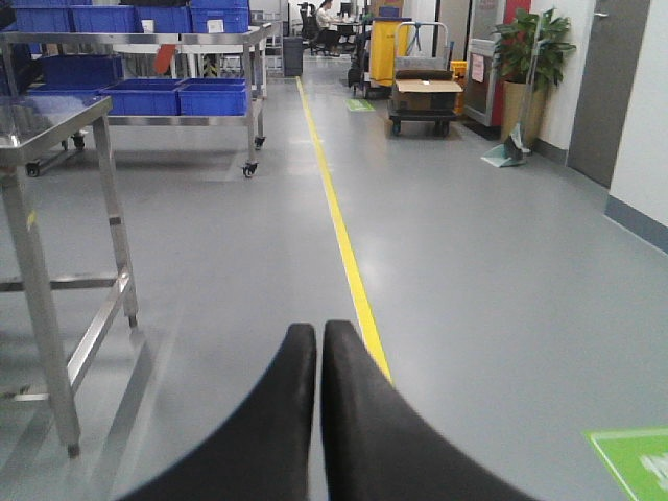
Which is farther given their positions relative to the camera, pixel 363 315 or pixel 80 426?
pixel 363 315

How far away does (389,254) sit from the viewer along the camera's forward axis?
7.722 ft

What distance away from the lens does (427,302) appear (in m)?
1.970

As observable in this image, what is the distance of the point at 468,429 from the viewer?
1.374 meters

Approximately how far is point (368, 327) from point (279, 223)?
1.024 m

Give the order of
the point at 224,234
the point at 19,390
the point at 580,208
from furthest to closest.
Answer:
1. the point at 580,208
2. the point at 224,234
3. the point at 19,390

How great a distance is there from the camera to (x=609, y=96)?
3199 millimetres

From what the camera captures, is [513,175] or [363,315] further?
[513,175]

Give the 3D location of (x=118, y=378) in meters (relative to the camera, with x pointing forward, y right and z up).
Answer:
(1.561, -0.615, -0.452)

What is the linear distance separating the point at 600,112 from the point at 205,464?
374.2cm

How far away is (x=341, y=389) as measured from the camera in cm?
8.7

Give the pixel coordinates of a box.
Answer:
(426, 98)

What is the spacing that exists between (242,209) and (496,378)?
5.634ft

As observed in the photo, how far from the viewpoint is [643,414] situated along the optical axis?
142.9 cm

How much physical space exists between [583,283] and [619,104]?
153.9 centimetres

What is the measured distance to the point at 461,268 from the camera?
2.224m

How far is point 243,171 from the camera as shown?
3.432 meters

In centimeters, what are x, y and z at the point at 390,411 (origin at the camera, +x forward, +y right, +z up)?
(8.0, 1.0, -2.9)

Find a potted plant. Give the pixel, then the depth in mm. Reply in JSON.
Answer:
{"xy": [528, 64], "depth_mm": 3723}
